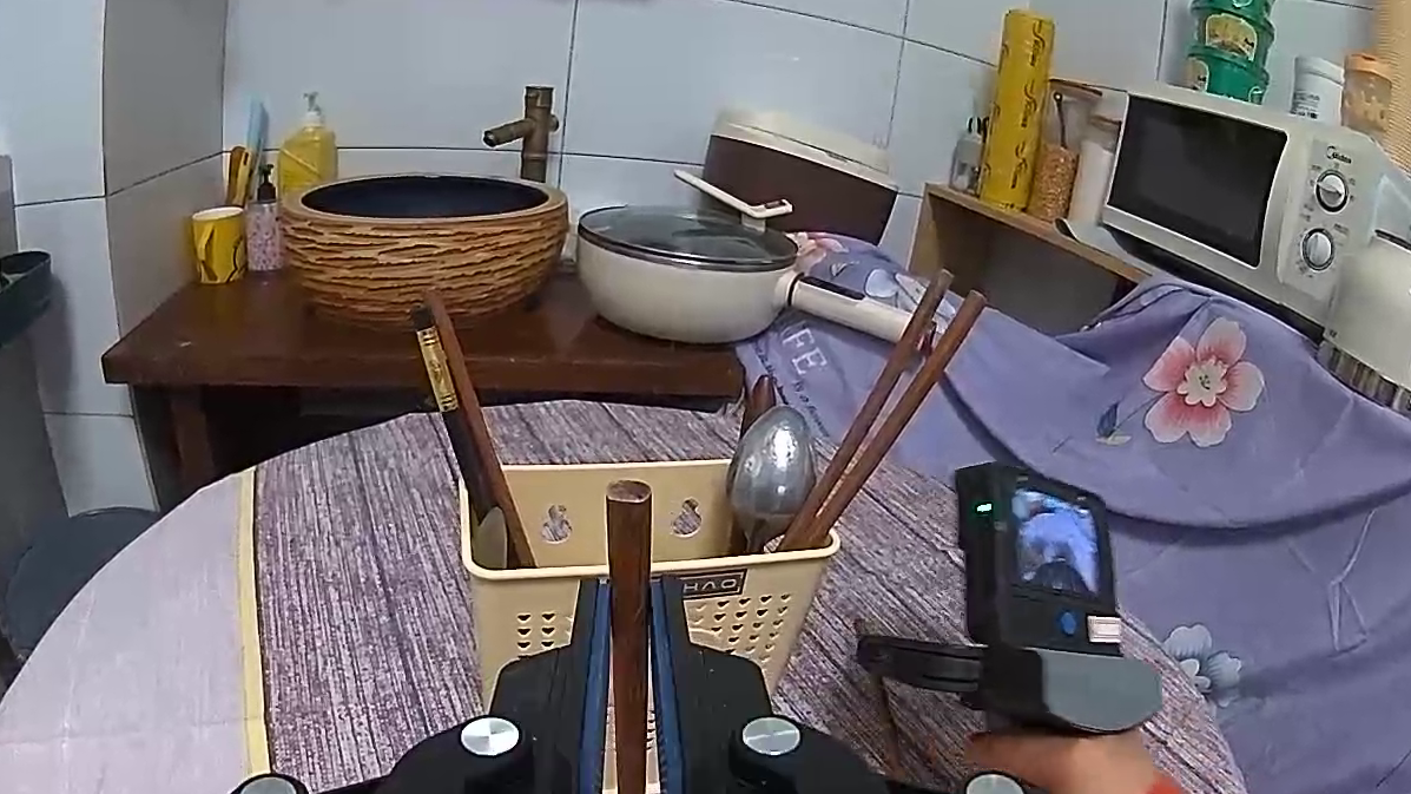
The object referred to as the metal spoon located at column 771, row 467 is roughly 2.2 inches long.
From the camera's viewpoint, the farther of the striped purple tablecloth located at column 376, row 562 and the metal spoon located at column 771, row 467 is the striped purple tablecloth.
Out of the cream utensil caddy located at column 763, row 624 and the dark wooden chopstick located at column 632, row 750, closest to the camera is the dark wooden chopstick.
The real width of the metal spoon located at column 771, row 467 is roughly 1.4 inches.
